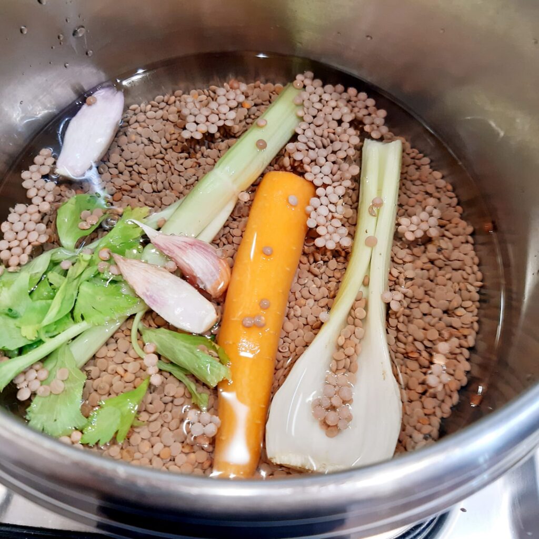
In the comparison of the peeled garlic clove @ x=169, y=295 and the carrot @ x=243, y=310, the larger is the carrot.
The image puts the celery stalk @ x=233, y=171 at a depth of 0.33 metres.
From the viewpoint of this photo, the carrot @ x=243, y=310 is 0.31 metres away.
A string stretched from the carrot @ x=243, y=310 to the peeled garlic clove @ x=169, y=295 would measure 0.03 metres.
